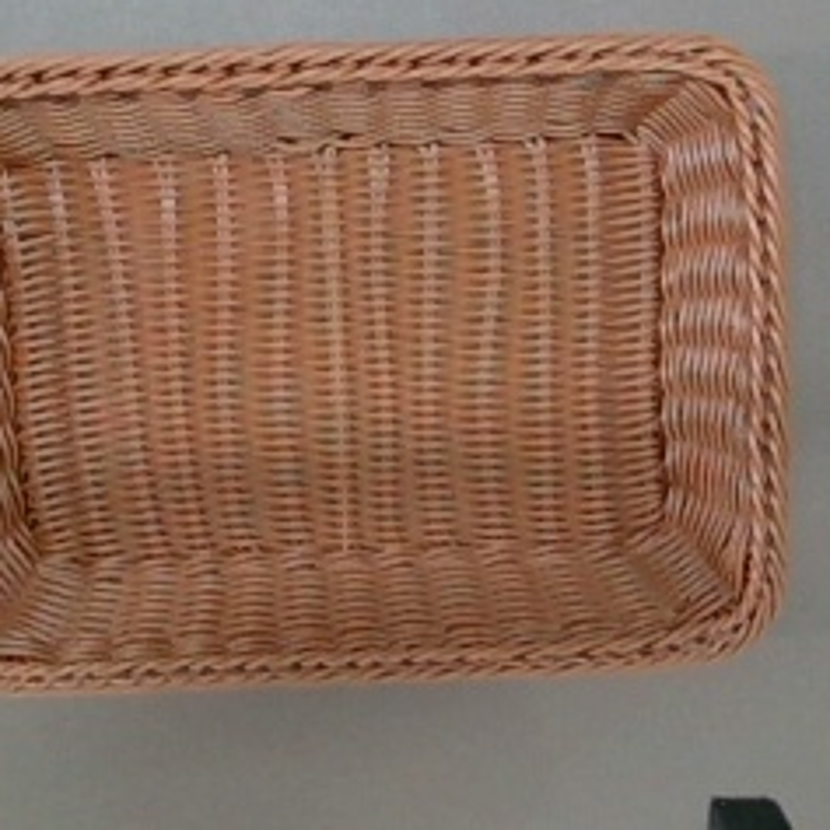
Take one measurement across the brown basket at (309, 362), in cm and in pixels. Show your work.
Physical size ~ 24.1 cm
Opposite edges: (315, 46), (336, 676)
Size in the image = sqrt((336 - 315)**2 + (676 - 46)**2) = 630 px
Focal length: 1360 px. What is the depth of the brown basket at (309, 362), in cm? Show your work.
Distance from the camera = focal length * physical size / size in the image = 1360 * 24.1 / 630 = 52.0 cm
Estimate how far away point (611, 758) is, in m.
0.599
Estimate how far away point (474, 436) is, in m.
0.576
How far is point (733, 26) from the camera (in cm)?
55.9
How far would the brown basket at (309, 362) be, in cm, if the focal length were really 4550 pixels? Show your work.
Distance from the camera = focal length * physical size / size in the image = 4550 * 24.1 / 630 = 174.1 cm
